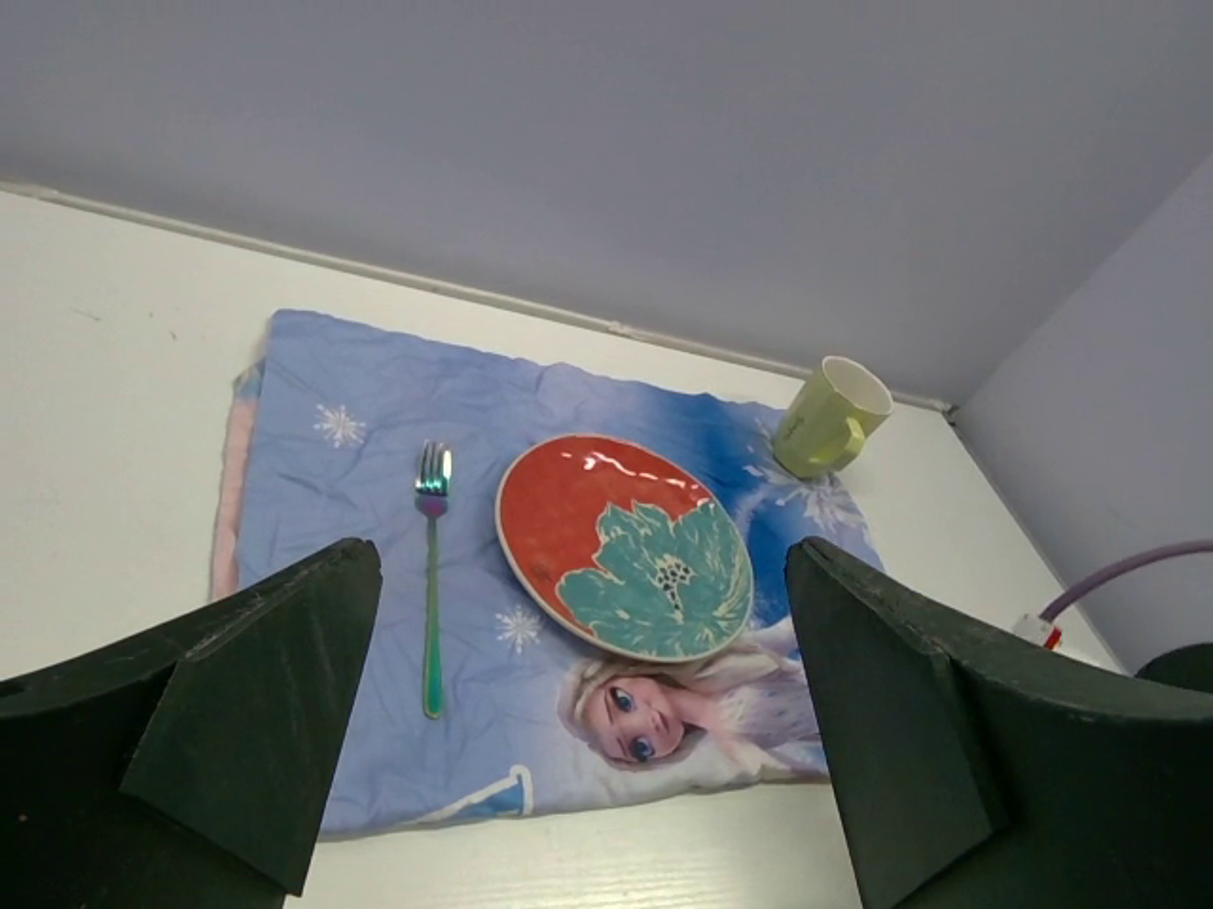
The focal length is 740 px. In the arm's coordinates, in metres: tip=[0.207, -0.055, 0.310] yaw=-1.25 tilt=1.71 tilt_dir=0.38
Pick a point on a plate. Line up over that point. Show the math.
Plate: at (624, 546)
Spot straight below the gripper: below the image
Error right in the image ≈ 0.142 m
Error up in the image ≈ 0.287 m
Image right, in the arm's axes = (cos(yaw), sin(yaw)) = (cos(-1.25), sin(-1.25)) = (0.315, -0.949)
Image up, in the arm's axes = (-sin(yaw), cos(yaw)) = (0.949, 0.315)
Move = error right × image right + error up × image up = 0.142 × (0.315, -0.949) + 0.287 × (0.949, 0.315) = (0.317, -0.044) m
Target = tip + move = (0.207, -0.055) + (0.317, -0.044) = (0.524, -0.099) m
Distance to move = √(0.317² + (-0.044)²) = 0.320 m
Lined up before moving (within 0.02 m)? 0.320 ≥ 0.02, so no
